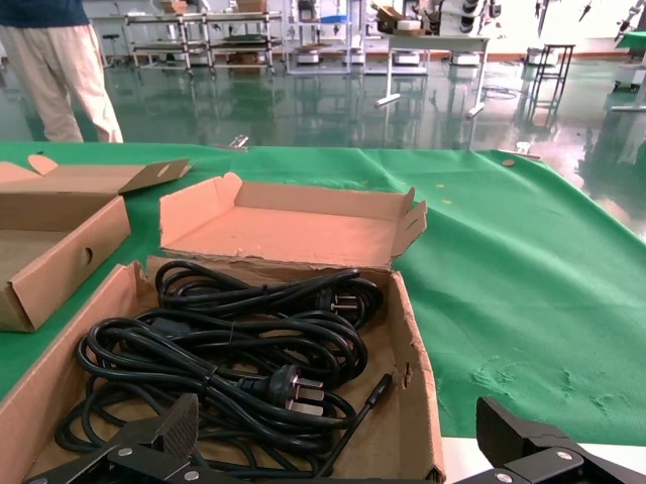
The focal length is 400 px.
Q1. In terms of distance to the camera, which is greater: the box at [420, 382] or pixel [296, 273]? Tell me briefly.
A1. Probably pixel [296, 273].

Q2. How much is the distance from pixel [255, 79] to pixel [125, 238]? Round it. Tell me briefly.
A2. It's about 3.9 m.

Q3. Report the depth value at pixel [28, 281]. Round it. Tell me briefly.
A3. Depth: 0.3 m.

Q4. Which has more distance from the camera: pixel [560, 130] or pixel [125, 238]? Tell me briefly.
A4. It's pixel [560, 130].

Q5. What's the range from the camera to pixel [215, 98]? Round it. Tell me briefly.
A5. About 3.4 m.

